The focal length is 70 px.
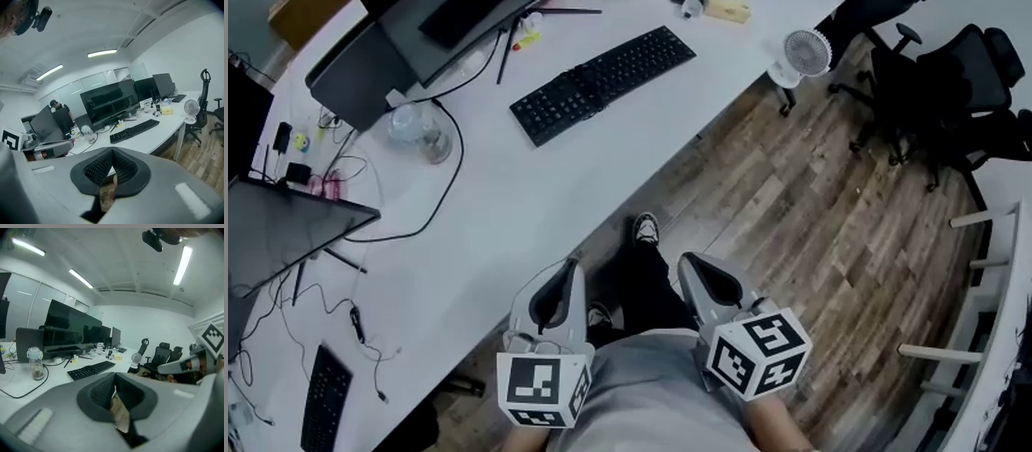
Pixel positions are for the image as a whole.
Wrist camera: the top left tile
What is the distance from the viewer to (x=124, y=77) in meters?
3.236

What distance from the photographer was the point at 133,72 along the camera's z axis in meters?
3.064

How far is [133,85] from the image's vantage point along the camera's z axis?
727 mm

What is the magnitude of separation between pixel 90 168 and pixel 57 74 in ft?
12.086

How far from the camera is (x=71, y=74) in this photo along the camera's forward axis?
96.43 inches

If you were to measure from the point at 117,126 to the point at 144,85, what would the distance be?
36.57 inches

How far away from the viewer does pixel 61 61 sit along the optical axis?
2.107 meters

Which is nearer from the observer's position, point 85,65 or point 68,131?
point 68,131

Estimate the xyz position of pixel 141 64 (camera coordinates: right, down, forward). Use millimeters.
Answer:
(1336, -2207, 2537)

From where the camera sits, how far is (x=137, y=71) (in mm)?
2860

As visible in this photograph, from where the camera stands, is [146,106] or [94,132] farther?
[146,106]

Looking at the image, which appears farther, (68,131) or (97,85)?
(97,85)

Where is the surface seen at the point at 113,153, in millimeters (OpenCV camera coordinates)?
(2, 67, 96)

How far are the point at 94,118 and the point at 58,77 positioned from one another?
3.181 meters

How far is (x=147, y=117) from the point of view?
2.219ft

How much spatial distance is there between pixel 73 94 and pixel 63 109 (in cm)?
203.9

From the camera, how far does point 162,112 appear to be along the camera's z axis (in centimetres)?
59.4
